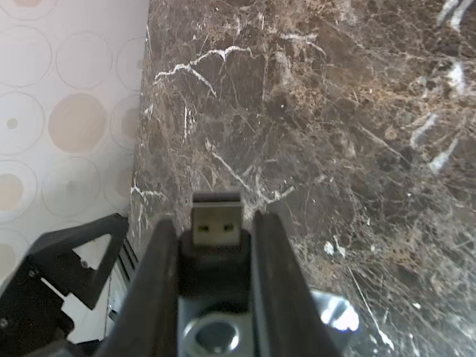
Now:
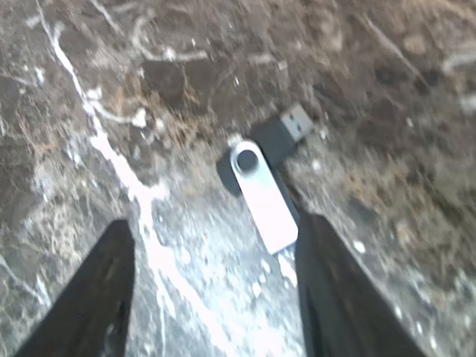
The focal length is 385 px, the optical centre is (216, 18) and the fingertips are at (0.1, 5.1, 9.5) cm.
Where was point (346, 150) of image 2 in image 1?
[384, 230]
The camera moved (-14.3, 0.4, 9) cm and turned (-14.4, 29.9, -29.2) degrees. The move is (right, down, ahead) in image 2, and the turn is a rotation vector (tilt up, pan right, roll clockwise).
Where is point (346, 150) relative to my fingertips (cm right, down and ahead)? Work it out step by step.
Same point in image 1: (384, 230)
Lens distortion: small
Without the rotation = (384, 230) rotated by (14.4, -29.9, 29.2) degrees = (89, 116)
Disparity in x = 89 - 346 = -257 px
Pixels from centre = 89 - 216 = -127 px
Depth = (focal length · move right - pixels from centre · move ahead) / disparity = (385 · (-14.3) - (-127) · 9) / (-257) = (-5505.5 - (-1143)) / (-257) = -4362.5 / (-257) = 17.0 cm
Right of the camera ≈ 5.8 cm
Down from the camera ≈ 5.4 cm
Offset = (right, down, depth) - fingertips = (5.8, 5.4, 17.0) - (0.1, 5.1, 9.5) = (5.7, 0.3, 7.5) cm
Between the fingers? no
